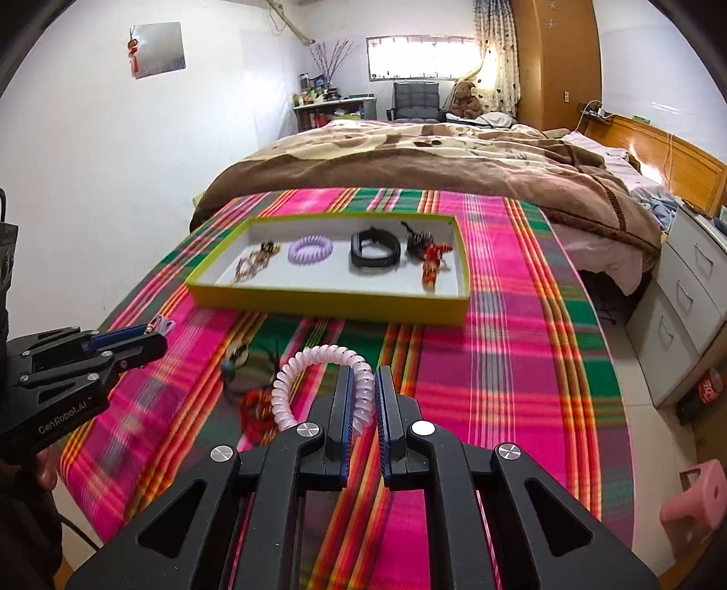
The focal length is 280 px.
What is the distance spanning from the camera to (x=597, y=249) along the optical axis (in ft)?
1.97

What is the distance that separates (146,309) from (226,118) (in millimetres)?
1934

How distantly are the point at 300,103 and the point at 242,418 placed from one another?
295.7cm

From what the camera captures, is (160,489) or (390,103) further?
(390,103)

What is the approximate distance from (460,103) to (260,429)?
2.90 m

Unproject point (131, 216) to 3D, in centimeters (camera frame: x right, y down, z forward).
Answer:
(-120.8, -46.3, 104.5)

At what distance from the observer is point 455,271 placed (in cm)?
27.4

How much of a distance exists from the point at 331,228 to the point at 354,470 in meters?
0.28

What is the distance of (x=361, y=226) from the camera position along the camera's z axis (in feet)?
1.10

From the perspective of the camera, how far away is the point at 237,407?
18.2cm

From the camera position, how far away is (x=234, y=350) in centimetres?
21.3

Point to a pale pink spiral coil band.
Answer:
(317, 376)

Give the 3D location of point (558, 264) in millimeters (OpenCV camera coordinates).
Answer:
(235, -48, 272)

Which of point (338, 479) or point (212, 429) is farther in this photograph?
point (212, 429)

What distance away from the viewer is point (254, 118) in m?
1.77

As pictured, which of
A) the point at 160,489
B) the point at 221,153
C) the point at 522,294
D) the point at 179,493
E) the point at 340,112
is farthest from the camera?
the point at 340,112

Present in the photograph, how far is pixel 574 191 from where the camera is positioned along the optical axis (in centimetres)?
63.2

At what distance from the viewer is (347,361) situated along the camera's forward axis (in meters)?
0.13
